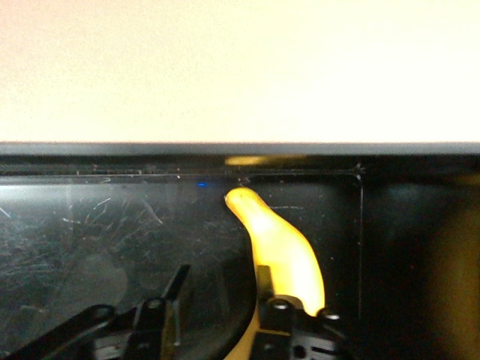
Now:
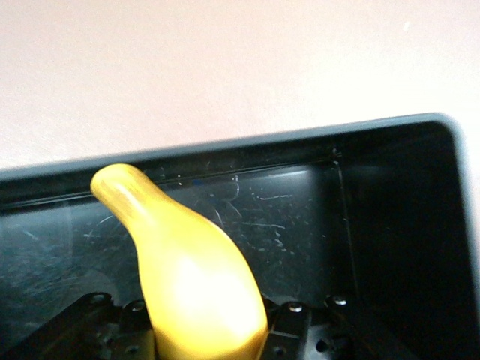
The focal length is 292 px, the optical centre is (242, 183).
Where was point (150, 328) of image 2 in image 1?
on the gripper
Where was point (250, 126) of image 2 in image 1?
[235, 62]
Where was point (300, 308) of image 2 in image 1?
on the gripper
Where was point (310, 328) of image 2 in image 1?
on the gripper
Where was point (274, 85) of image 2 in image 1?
[262, 13]
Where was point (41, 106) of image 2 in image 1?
out of view
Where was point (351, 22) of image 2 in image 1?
out of view
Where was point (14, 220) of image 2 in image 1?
out of view
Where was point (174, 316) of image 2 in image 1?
moved
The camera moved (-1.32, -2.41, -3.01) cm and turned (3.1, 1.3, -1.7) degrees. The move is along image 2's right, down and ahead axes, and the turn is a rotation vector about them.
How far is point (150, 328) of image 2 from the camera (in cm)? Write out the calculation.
In image 1: it moves with the camera, so can't triangulate
Depth by eye ≈ 10.2 cm
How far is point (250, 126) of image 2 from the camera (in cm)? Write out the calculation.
In image 1: (235, 62)
Lens distortion: small
Corrected for the turn = (235, 62) rotated by (-3.1, -1.3, 1.7) degrees = (232, 80)
Shift in y = 80 - 126 = -46 px
Pixels from centre = 80 - 183 = -103 px
Depth = (focal length * move down - pixels from centre * move ahead) / shift = (292 * (-2.41) - (-103) * (-3.01)) / (-46) = (-703.72 - 310.03) / (-46) = -1013.75 / (-46) = 22.0 cm
